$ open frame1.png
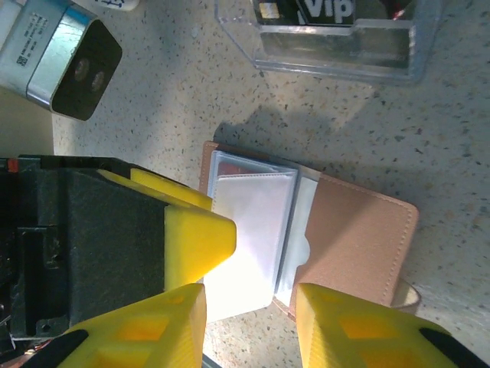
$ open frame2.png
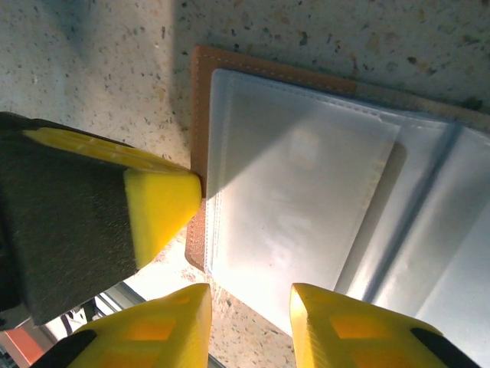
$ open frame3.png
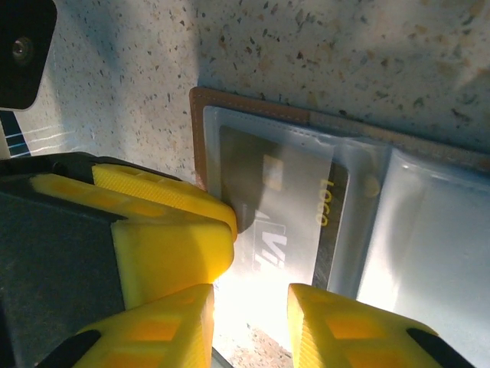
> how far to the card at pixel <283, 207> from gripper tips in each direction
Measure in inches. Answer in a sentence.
0.5in right, 0.7in up and 1.0in forward to get there.
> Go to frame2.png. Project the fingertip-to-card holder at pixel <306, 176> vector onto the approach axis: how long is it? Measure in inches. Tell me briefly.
Approximately 0.7in.
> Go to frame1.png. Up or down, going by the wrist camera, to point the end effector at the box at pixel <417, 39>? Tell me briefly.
Up in the wrist-cam view.
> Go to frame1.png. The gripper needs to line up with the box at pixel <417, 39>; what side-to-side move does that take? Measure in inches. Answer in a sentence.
It comes to 2.9in right.
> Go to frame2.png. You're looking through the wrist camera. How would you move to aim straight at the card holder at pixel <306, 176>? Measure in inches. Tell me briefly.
Just 0.7in right and 1.3in up.
